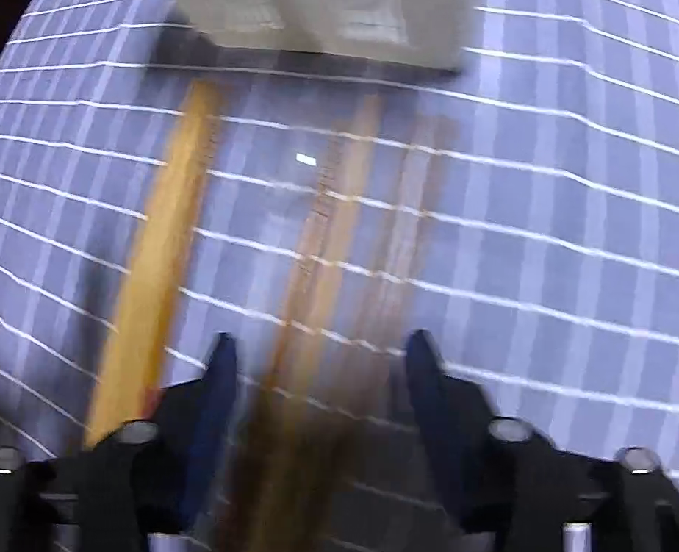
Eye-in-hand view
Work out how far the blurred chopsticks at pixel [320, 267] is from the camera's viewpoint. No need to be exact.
Approximately 18 cm.
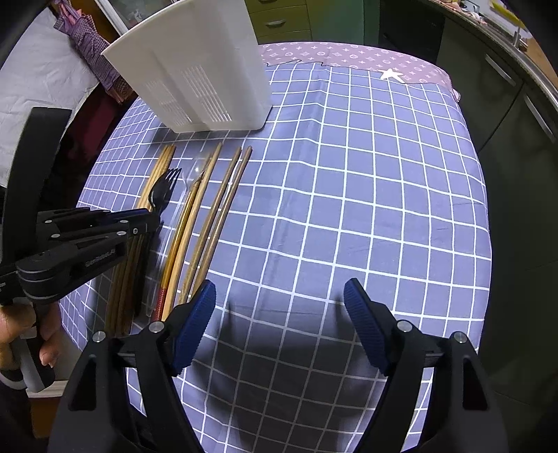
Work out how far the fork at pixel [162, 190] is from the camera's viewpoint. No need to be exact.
Approximately 21 cm.
